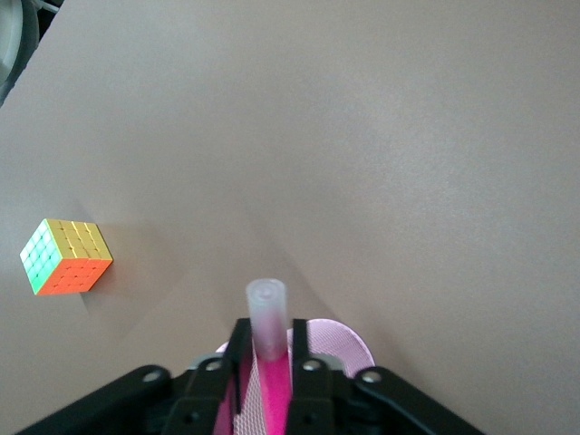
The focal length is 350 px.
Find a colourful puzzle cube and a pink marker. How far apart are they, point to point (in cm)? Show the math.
Colourful puzzle cube: at (66, 257), depth ≈ 35.9 cm
Pink marker: at (268, 326), depth ≈ 14.6 cm
Difference in the image plane ≈ 22.3 cm
Depth difference = 35.9 − 14.6 = 21.3 cm
Total distance = √(difference in the image plane² + depth difference²) = √(22.3² + 21.3²) = 30.8 cm
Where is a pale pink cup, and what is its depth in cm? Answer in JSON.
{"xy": [343, 343], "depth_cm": 25.6}
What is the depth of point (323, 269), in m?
0.284
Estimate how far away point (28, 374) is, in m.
0.461
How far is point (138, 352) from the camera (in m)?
0.372
